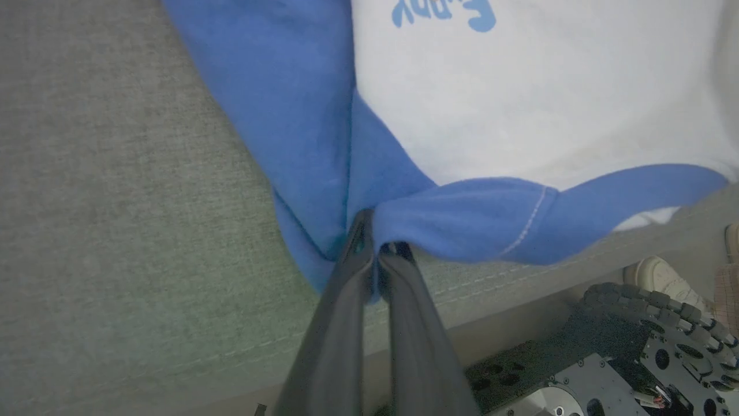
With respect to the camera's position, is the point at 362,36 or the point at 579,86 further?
the point at 579,86

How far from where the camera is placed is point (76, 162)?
0.093 metres

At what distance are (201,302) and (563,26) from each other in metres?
0.206

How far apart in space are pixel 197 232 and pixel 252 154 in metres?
0.036

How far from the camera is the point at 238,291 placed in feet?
0.366

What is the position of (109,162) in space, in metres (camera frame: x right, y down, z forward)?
(-0.089, -0.012, 0.095)

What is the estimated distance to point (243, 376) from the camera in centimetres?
11.4

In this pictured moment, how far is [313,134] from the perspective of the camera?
0.107m

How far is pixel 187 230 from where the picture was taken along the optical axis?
0.105m

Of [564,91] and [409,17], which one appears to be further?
[564,91]

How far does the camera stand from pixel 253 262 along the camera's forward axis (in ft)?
0.370

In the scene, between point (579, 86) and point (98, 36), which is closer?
point (98, 36)

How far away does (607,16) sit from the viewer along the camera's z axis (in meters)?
0.142

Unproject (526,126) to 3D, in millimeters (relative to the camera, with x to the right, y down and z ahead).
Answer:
(76, -34, 133)

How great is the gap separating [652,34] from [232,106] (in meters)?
0.223

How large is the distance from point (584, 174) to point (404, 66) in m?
0.104

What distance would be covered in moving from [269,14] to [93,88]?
0.219ft

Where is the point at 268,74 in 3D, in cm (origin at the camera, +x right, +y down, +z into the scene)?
(-3.6, -4.5, 10.3)

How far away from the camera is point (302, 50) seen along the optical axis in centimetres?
10.4

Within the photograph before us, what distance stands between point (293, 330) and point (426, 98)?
0.368 feet

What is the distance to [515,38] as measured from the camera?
0.422ft
